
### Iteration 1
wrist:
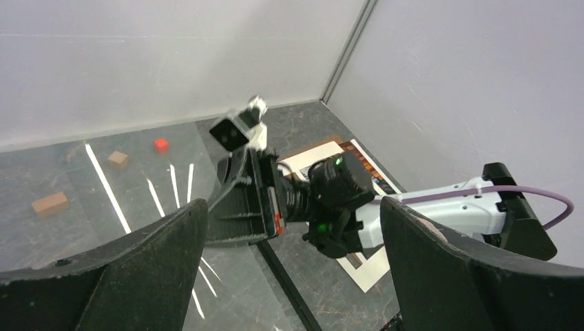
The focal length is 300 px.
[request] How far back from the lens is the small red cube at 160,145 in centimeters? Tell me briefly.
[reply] Depth: 73.5 cm.
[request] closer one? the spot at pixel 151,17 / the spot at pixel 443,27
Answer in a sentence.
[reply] That's the spot at pixel 151,17.

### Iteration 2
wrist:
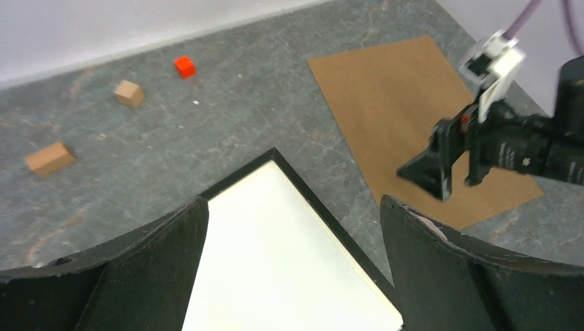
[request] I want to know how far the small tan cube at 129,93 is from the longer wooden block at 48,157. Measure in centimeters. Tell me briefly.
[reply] Around 14.8 cm.
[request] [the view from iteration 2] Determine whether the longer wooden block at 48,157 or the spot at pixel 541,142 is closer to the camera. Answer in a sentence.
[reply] The spot at pixel 541,142 sits closer.
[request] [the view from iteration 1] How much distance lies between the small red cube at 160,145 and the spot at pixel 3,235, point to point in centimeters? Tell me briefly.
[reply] Around 32.9 cm.

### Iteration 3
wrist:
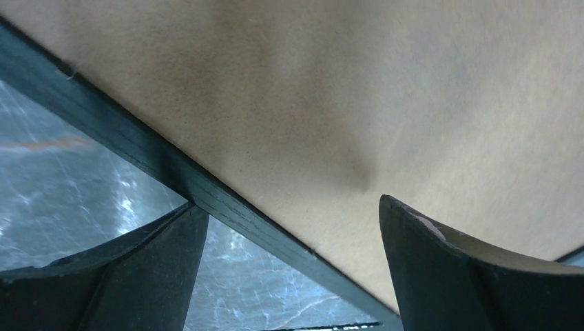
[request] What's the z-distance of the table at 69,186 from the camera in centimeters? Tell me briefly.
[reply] Close to 12.7 cm.

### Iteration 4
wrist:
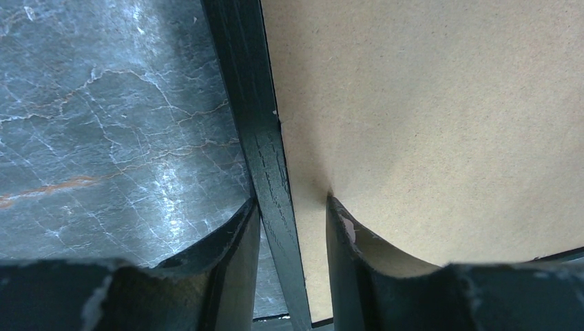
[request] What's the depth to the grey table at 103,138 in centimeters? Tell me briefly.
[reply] Estimated at 11.0 cm.

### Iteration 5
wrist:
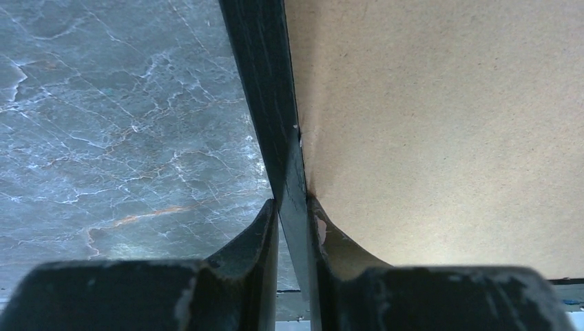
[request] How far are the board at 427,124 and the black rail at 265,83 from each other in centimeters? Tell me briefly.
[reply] About 6.7 cm apart.
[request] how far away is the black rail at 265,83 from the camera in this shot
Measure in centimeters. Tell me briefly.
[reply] 10.1 cm from the camera.
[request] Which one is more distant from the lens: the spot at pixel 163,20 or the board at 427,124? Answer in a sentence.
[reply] My answer is the board at 427,124.
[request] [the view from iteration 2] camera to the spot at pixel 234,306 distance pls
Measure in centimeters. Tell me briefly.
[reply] Depth: 39.7 cm.
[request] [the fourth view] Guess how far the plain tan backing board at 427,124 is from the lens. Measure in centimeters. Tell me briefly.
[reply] Roughly 13.1 cm from the viewpoint.
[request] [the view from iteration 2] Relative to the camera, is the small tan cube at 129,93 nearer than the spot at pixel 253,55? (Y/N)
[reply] Y.
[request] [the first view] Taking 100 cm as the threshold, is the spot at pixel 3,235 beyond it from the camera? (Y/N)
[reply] N.
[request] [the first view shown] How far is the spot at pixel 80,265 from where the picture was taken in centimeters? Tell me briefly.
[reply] Depth: 7.0 cm.
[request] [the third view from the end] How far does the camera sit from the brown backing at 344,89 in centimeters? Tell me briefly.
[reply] 11.9 cm or so.
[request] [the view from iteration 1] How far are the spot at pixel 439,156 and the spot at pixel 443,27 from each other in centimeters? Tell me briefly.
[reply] ~35.9 cm
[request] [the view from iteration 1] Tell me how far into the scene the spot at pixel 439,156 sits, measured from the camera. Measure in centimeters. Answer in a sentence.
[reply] Its depth is about 88.6 cm.
